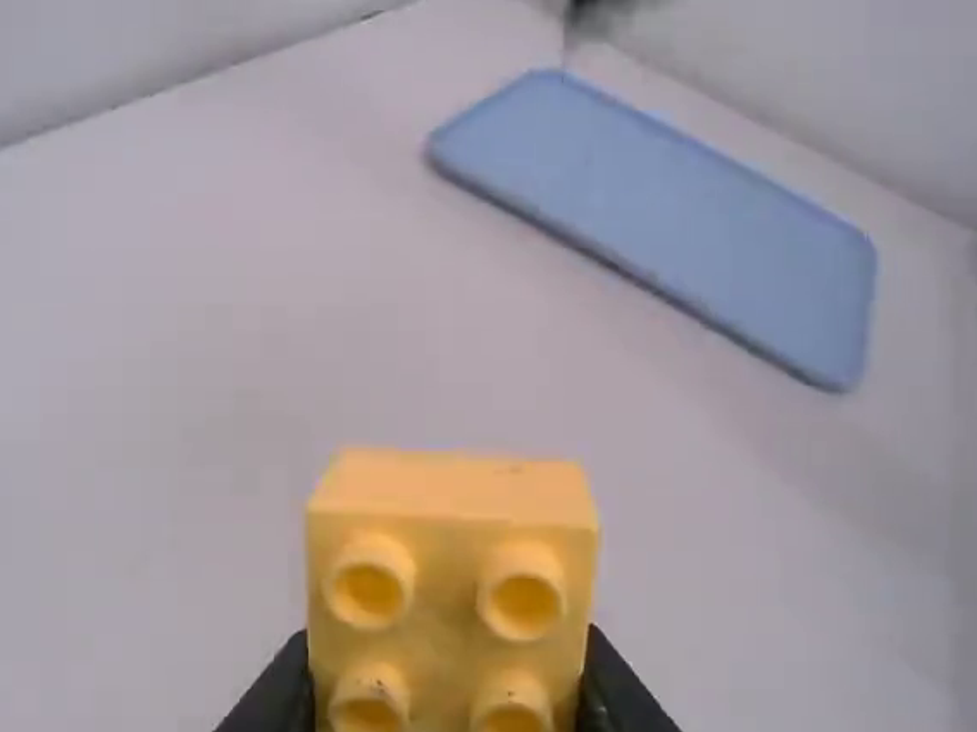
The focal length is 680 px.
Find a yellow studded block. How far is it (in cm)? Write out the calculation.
Location: (450, 564)
Opposite edges: (309, 611), (584, 629)
Size in pixels = √((584 − 309)² + (629 − 611)²) = 276 px
Real size ≈ 3.1 cm
Distance from the camera = focal length × real size / size in pixels = 680 × 3.1 / 276 = 7.6 cm
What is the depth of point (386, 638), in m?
0.076
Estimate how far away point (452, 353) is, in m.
0.413
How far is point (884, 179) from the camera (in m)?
0.772
